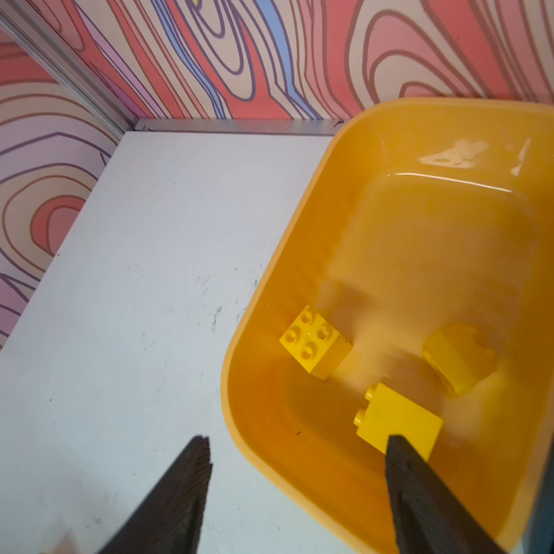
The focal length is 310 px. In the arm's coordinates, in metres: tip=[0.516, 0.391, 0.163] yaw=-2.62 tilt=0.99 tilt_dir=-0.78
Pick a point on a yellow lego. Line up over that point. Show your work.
Yellow lego: at (391, 416)
Spot straight below the gripper: (367, 448)
Offset right in the image: about 0.022 m
Offset up in the image: about 0.016 m
Image right, in the arm's axes = (cos(yaw), sin(yaw)) = (cos(-2.62), sin(-2.62)) = (-0.867, -0.498)
Image up, in the arm's axes = (-sin(yaw), cos(yaw)) = (0.498, -0.867)
Move = offset right * image right + offset up * image up = 0.022 * (-0.867, -0.498) + 0.016 * (0.498, -0.867) = (-0.011, -0.025) m
Target = tip + move = (0.516, 0.391) + (-0.011, -0.025) = (0.505, 0.366) m
Length of the move = sqrt((-0.011)^2 + (-0.025)^2) = 0.027 m
Lined up before the move (within 0.02 m)? 0.027 >= 0.02, so no
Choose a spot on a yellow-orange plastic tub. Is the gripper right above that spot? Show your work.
Yellow-orange plastic tub: at (450, 224)
Spot straight below the gripper: (367, 448)
Offset right in the image: about 0.083 m
Offset up in the image: about 0.144 m
Image right, in the arm's axes = (cos(yaw), sin(yaw)) = (cos(-2.62), sin(-2.62)) = (-0.867, -0.498)
Image up, in the arm's axes = (-sin(yaw), cos(yaw)) = (0.498, -0.867)
Move = offset right * image right + offset up * image up = 0.083 * (-0.867, -0.498) + 0.144 * (0.498, -0.867) = (0.000, -0.166) m
Target = tip + move = (0.516, 0.391) + (0.000, -0.166) = (0.516, 0.225) m
Length of the move = sqrt(0.000^2 + (-0.166)^2) = 0.166 m
Lined up (within 0.02 m)? 0.166 >= 0.02, so no
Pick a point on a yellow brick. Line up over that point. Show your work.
Yellow brick: at (462, 362)
Spot straight below the gripper: (367, 448)
Offset right in the image: about 0.065 m
Offset up in the image: about 0.041 m
Image right, in the arm's axes = (cos(yaw), sin(yaw)) = (cos(-2.62), sin(-2.62)) = (-0.867, -0.498)
Image up, in the arm's axes = (-sin(yaw), cos(yaw)) = (0.498, -0.867)
Move = offset right * image right + offset up * image up = 0.065 * (-0.867, -0.498) + 0.041 * (0.498, -0.867) = (-0.036, -0.068) m
Target = tip + move = (0.516, 0.391) + (-0.036, -0.068) = (0.480, 0.323) m
Length of the move = sqrt((-0.036)^2 + (-0.068)^2) = 0.077 m
Lined up before the move (within 0.02 m)? 0.077 >= 0.02, so no
